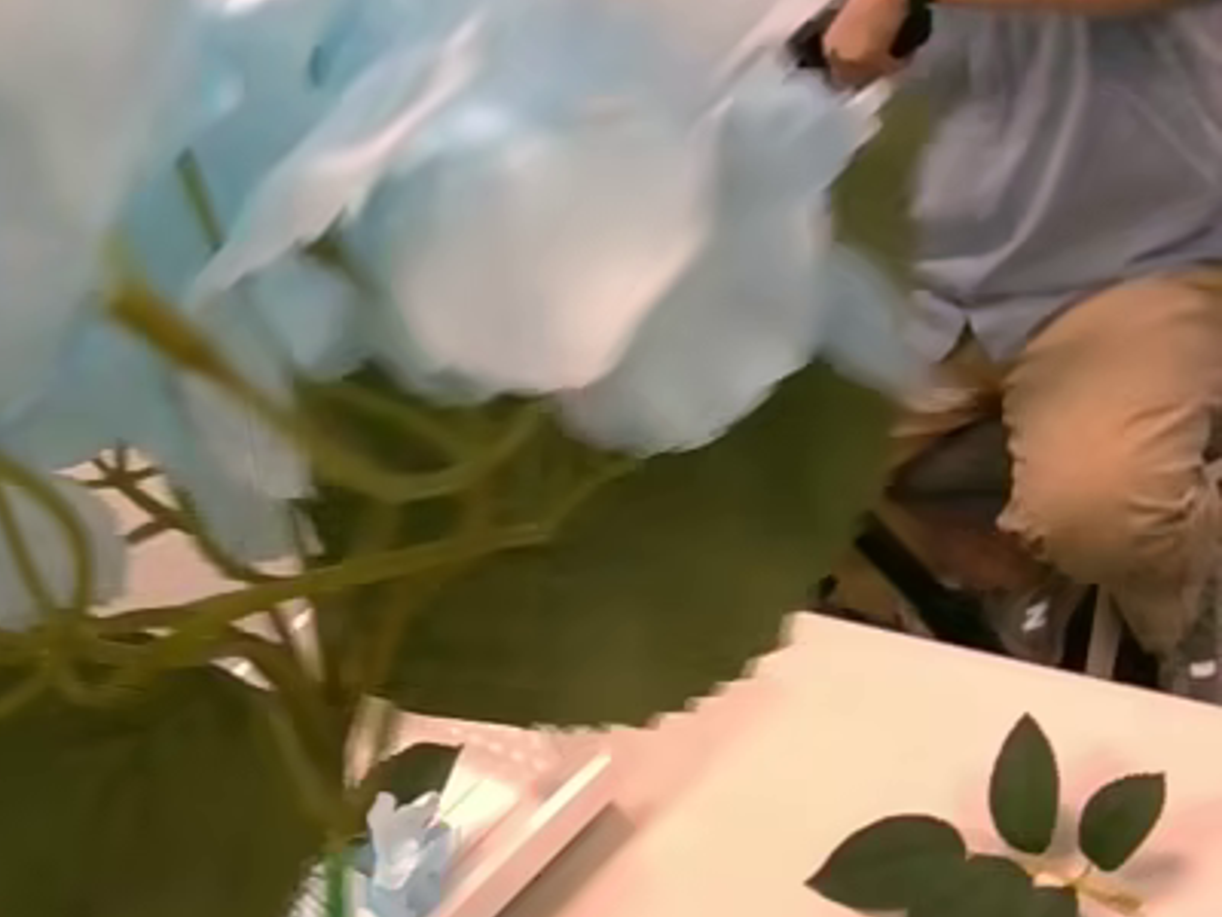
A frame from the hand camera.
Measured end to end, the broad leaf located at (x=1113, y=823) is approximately 0.042 meters.
